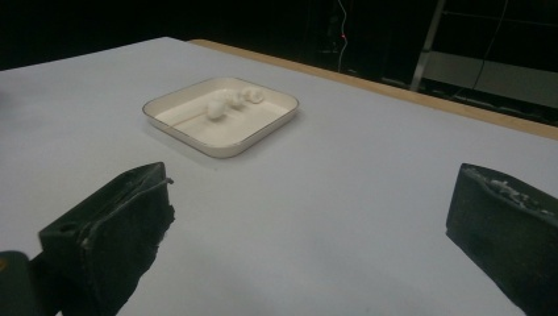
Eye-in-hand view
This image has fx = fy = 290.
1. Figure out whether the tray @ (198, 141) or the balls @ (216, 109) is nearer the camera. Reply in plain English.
Between the balls @ (216, 109) and the tray @ (198, 141), the one closer to the camera is the tray.
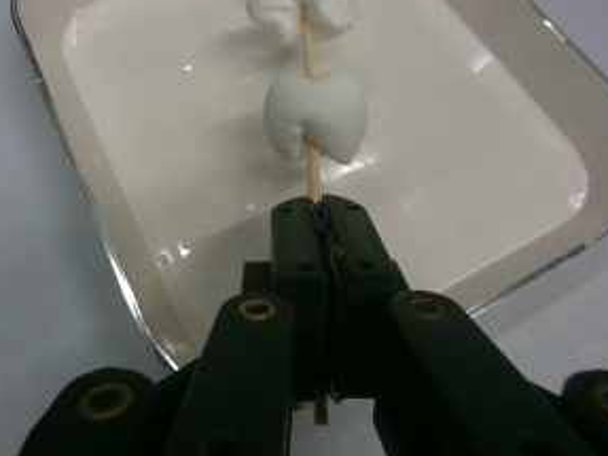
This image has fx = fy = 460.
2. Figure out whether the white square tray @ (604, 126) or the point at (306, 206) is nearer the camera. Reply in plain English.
Between the point at (306, 206) and the white square tray @ (604, 126), the one closer to the camera is the point at (306, 206).
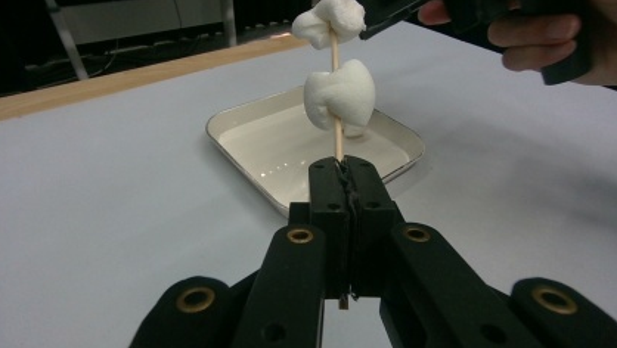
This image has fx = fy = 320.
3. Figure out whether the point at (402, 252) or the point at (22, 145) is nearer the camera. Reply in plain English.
Between the point at (22, 145) and the point at (402, 252), the one closer to the camera is the point at (402, 252).
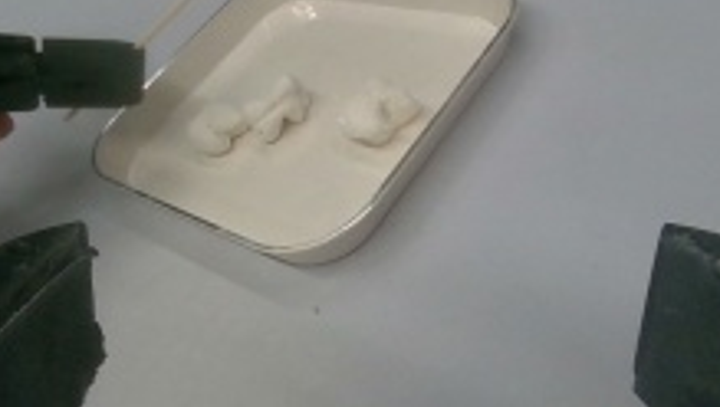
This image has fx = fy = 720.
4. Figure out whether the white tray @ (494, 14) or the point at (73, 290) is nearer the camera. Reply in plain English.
Between the point at (73, 290) and the white tray @ (494, 14), the one closer to the camera is the point at (73, 290).
